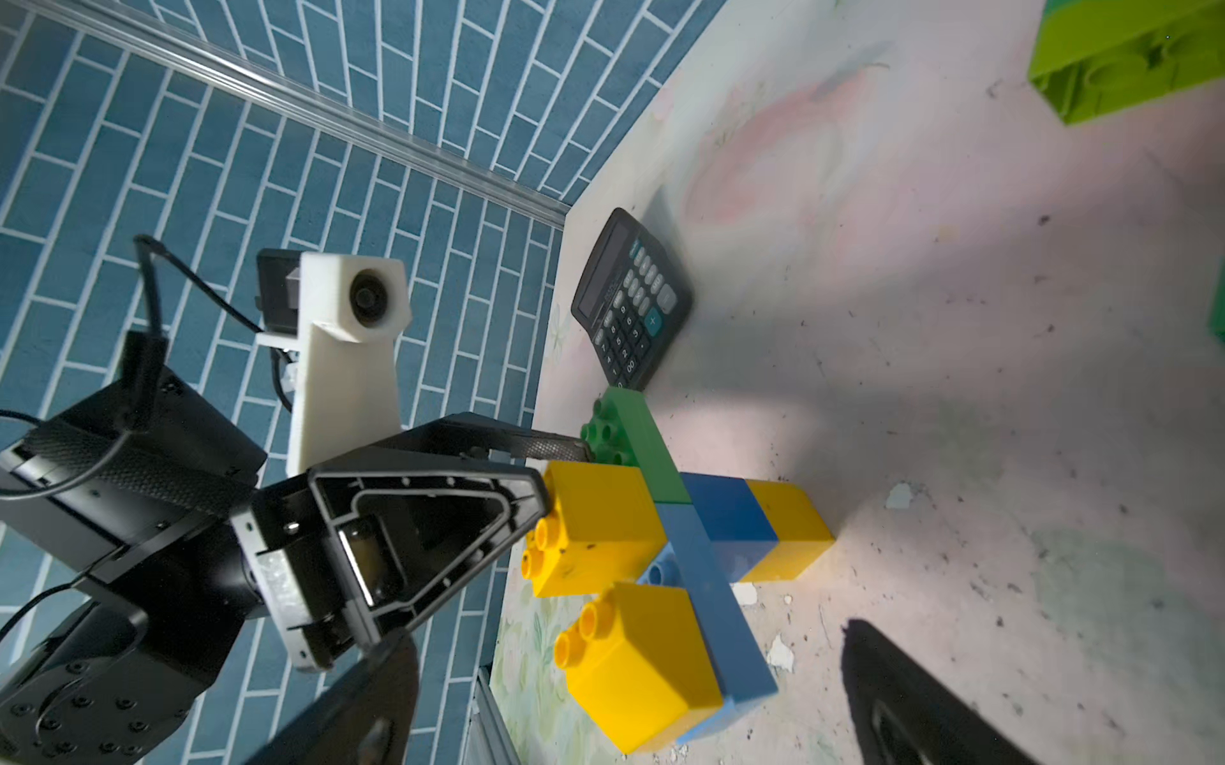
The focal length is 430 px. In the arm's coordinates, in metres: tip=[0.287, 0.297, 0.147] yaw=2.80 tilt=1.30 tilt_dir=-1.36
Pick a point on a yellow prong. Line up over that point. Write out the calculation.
Yellow prong: at (596, 523)
Where the gripper would land: (964, 646)
Error right in the picture ≈ -0.036 m
Error up in the picture ≈ 0.033 m
Picture right, in the arm's axes = (cos(yaw), sin(yaw)) = (cos(2.80), sin(2.80)) = (-0.942, 0.335)
Picture up, in the arm's axes = (-sin(yaw), cos(yaw)) = (-0.335, -0.942)
Move = error right × picture right + error up × picture up = -0.036 × (-0.942, 0.335) + 0.033 × (-0.335, -0.942) = (0.023, -0.043) m
New position = tip + move = (0.287, 0.297) + (0.023, -0.043) = (0.310, 0.254) m
Length of the move = √(0.023² + (-0.043)²) = 0.049 m
Already lined up (within 0.02 m)? 0.049 ≥ 0.02, so no
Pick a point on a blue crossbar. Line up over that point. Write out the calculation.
Blue crossbar: at (715, 596)
Where the gripper would land: (964, 646)
Error right in the picture ≈ -0.025 m
Error up in the picture ≈ 0.013 m
Picture right, in the arm's axes = (cos(yaw), sin(yaw)) = (cos(2.80), sin(2.80)) = (-0.942, 0.335)
Picture up, in the arm's axes = (-sin(yaw), cos(yaw)) = (-0.335, -0.942)
Move = error right × picture right + error up × picture up = -0.025 × (-0.942, 0.335) + 0.013 × (-0.335, -0.942) = (0.019, -0.021) m
New position = tip + move = (0.287, 0.297) + (0.019, -0.021) = (0.306, 0.276) m
Length of the move = √(0.019² + (-0.021)²) = 0.028 m
Already lined up (within 0.02 m)? 0.028 ≥ 0.02, so no
